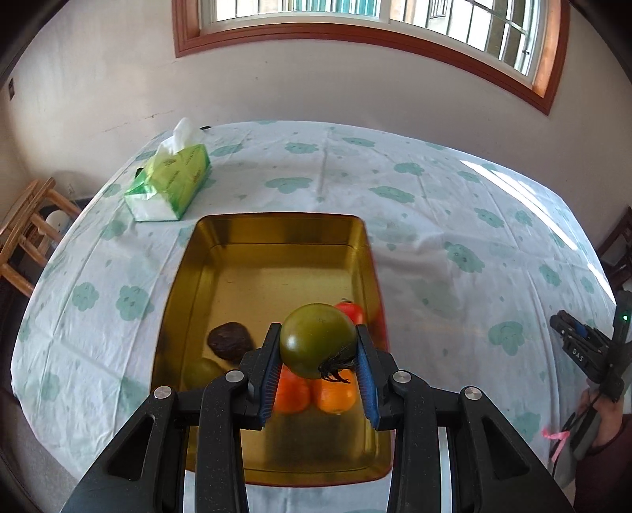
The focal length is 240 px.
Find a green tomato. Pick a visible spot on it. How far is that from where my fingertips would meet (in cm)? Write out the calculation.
Where the fingertips would meet: pixel (316, 330), depth ≈ 13.1 cm
Green tomato: pixel (316, 332), depth ≈ 9.6 cm
Forward = object depth − fingertip depth = 9.6 − 13.1 = -3.5 cm
Right of the fingertips ≈ 0.0 cm
Down from the fingertips ≈ -0.9 cm
Distance = √(forward² + right² + down²) = √((-3.5)² + 0.0² + (-0.9)²) = 3.6 cm
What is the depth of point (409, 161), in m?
0.418
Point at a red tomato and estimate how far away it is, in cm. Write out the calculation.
Location: (345, 303)
Edge pixels: (341, 301), (364, 321)
Size in the image = √((364 − 341)² + (321 − 301)²) = 30 px
Real size ≈ 2.7 cm
Distance from the camera = focal length × real size ÷ size in the image = 240 × 2.7 ÷ 30 = 21.6 cm
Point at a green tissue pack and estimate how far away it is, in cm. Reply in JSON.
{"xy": [172, 177], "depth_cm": 27.7}
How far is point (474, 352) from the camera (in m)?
0.207
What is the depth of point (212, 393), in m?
0.063
